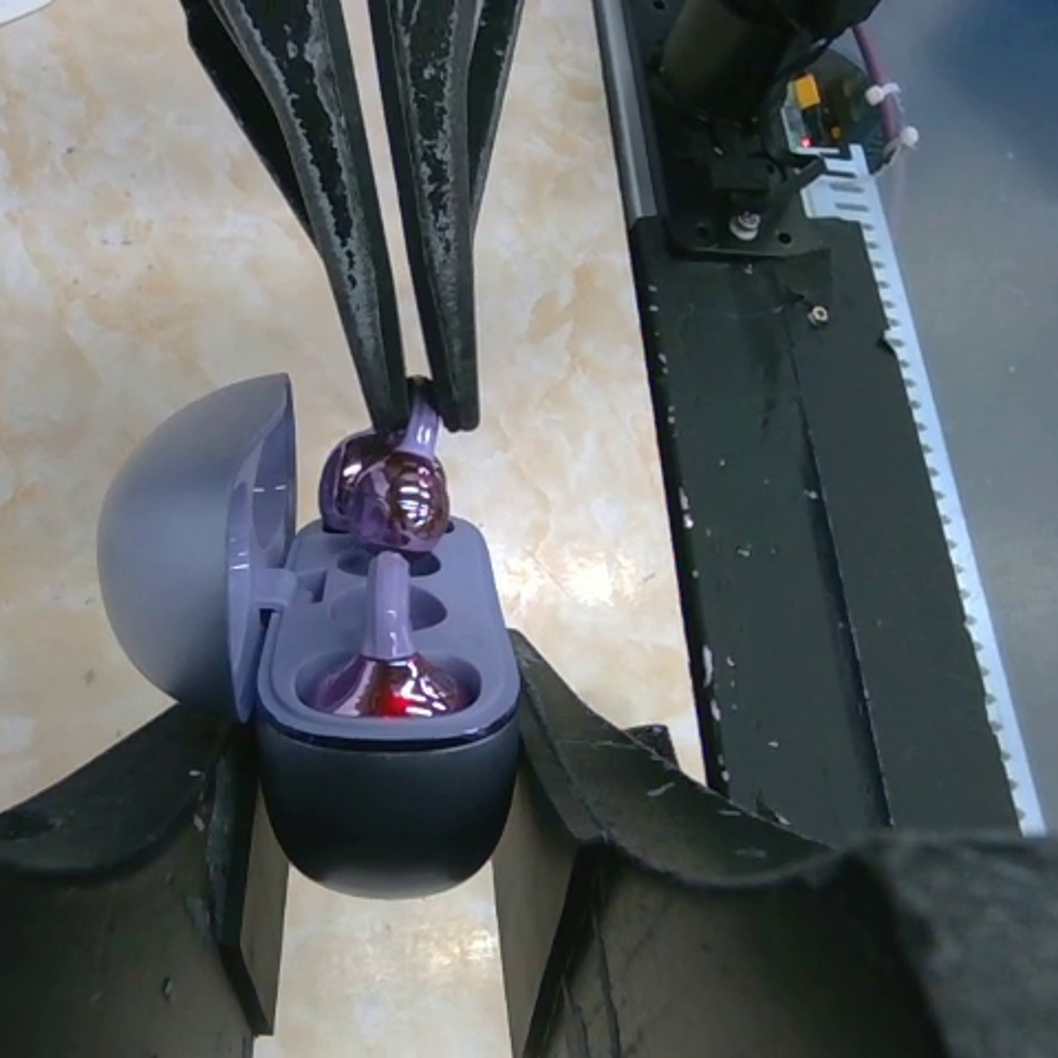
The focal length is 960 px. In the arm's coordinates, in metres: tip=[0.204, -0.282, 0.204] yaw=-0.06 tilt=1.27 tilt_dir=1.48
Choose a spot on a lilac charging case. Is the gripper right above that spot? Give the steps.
Lilac charging case: at (232, 594)
Spot straight below the gripper: (388, 652)
Gap right in the picture ~ -0.021 m
Gap up in the picture ~ -0.011 m, ignoring height (the point only appears above the landing spot because of the viewpoint)
Picture right, in the arm's axes = (cos(yaw), sin(yaw)) = (cos(-0.06), sin(-0.06)) = (0.998, -0.060)
Picture up, in the arm's axes = (-sin(yaw), cos(yaw)) = (0.060, 0.998)
Move = gap right * picture right + gap up * picture up = -0.021 * (0.998, -0.060) + (-0.011) * (0.060, 0.998) = (-0.022, -0.010) m
New position = tip + move = (0.204, -0.282) + (-0.022, -0.010) = (0.182, -0.292) m
Distance to move = sqrt((-0.022)**2 + (-0.010)**2) = 0.024 m
Lined up (within 0.02 m)? 0.024 >= 0.02, so no
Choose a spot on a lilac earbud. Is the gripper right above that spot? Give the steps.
Lilac earbud: at (389, 684)
Spot straight below the gripper: (388, 652)
Gap right in the picture ~ -0.006 m
Gap up in the picture ~ -0.018 m
Picture right, in the arm's axes = (cos(yaw), sin(yaw)) = (cos(-0.06), sin(-0.06)) = (0.998, -0.060)
Picture up, in the arm's axes = (-sin(yaw), cos(yaw)) = (0.060, 0.998)
Move = gap right * picture right + gap up * picture up = -0.006 * (0.998, -0.060) + (-0.018) * (0.060, 0.998) = (-0.007, -0.018) m
New position = tip + move = (0.204, -0.282) + (-0.007, -0.018) = (0.197, -0.300) m
Distance to move = sqrt((-0.007)**2 + (-0.018)**2) = 0.019 m
Lined up (within 0.02 m)? 0.019 < 0.02, so yes
